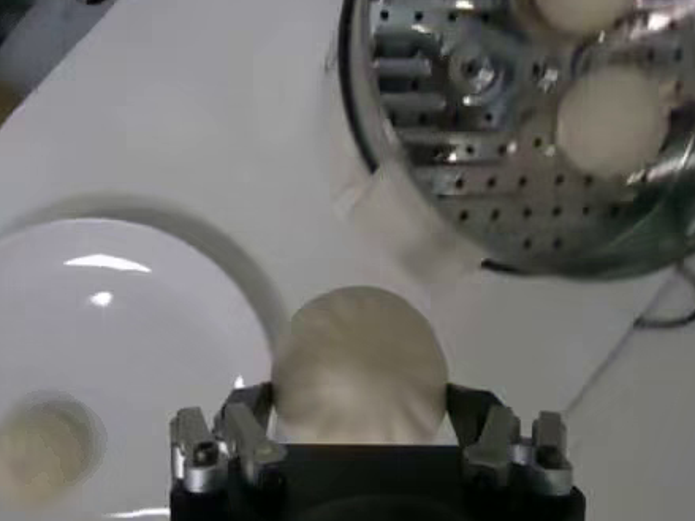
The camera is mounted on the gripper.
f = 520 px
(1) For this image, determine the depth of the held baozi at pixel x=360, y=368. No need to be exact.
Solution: The depth is 22 cm.
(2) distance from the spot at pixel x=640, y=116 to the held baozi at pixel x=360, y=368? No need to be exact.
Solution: My estimate is 26 cm.
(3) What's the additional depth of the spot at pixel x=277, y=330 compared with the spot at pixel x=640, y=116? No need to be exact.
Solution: The spot at pixel x=277, y=330 sits 15 cm further back.
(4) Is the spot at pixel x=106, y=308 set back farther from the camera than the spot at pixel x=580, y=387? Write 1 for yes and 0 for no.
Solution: 0
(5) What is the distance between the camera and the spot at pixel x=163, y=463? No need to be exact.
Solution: Its depth is about 48 cm.
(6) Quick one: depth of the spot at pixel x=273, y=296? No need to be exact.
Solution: Estimated at 50 cm.
